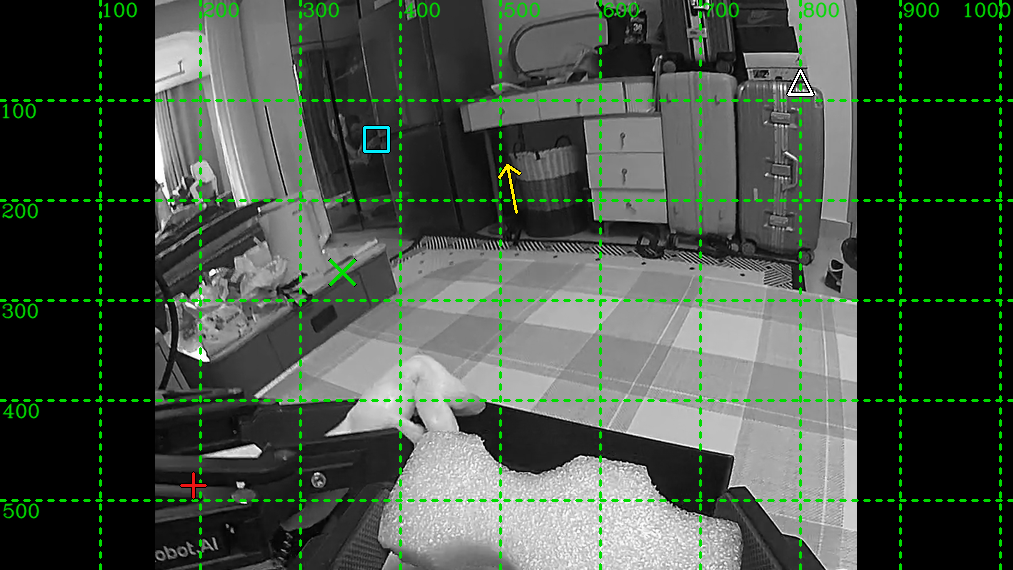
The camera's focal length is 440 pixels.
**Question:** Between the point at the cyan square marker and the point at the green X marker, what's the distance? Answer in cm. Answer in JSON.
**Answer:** {"estimate_cm": 181}

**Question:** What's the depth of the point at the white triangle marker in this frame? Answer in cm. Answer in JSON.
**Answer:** {"estimate_cm": 129}

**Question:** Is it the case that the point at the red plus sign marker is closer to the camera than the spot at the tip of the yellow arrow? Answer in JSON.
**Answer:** {"estimate": true}

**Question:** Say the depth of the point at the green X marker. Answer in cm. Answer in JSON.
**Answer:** {"estimate_cm": 106}

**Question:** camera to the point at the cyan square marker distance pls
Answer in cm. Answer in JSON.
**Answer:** {"estimate_cm": 258}

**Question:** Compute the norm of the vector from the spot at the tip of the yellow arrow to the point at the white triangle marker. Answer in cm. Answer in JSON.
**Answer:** {"estimate_cm": 151}

